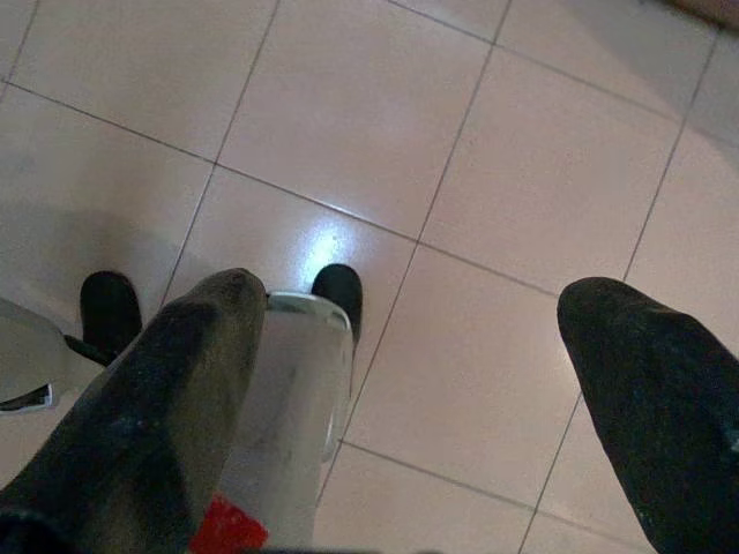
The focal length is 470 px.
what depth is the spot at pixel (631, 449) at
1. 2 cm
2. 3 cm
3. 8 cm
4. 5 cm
3.

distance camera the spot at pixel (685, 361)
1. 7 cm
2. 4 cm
1.

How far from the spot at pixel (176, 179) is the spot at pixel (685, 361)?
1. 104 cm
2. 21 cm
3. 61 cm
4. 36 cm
3.

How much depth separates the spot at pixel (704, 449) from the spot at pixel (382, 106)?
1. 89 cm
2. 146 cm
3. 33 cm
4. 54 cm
4.

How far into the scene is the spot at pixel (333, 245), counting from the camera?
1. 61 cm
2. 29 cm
1.

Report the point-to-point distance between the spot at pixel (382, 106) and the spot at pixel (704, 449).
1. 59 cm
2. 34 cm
1.

